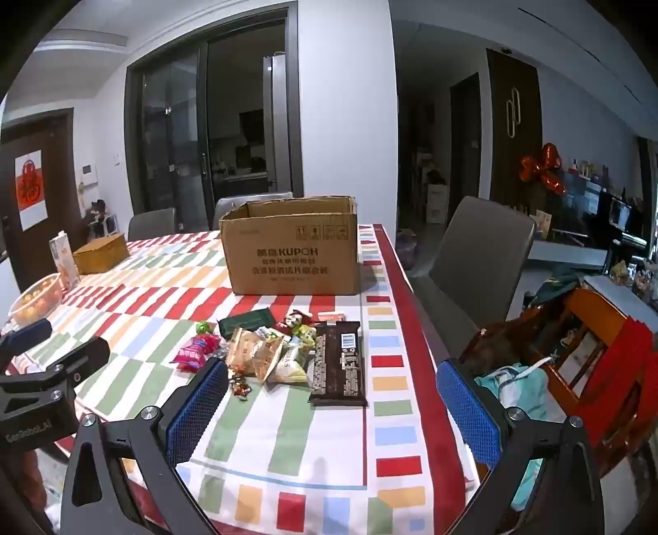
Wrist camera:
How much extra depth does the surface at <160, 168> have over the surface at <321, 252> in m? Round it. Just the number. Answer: 1.2
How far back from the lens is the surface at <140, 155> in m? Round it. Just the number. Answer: 1.5
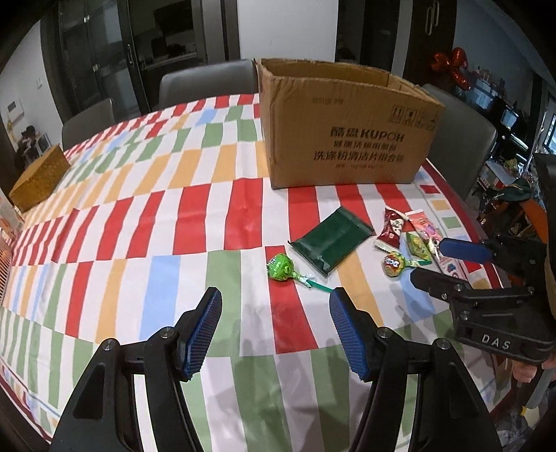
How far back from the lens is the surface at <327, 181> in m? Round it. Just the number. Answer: 0.3
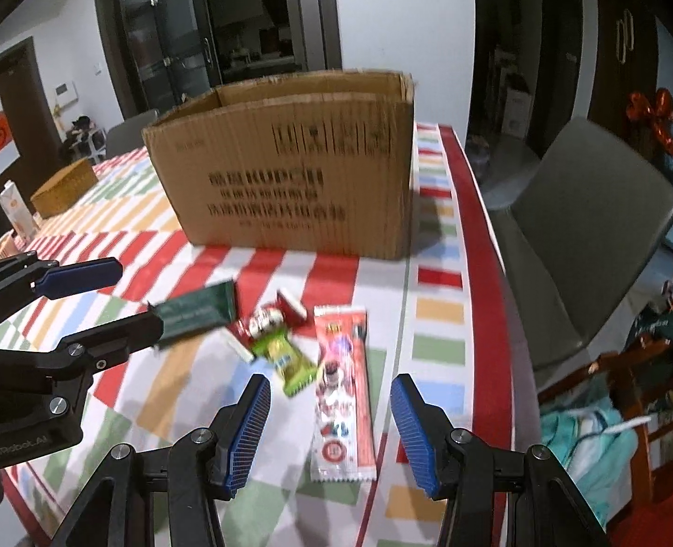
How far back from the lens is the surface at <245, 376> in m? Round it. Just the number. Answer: 0.2
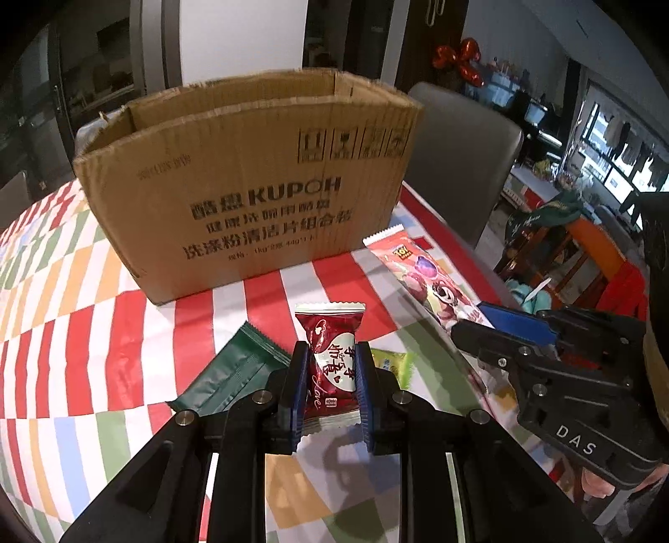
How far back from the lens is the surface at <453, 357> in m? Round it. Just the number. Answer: 0.2
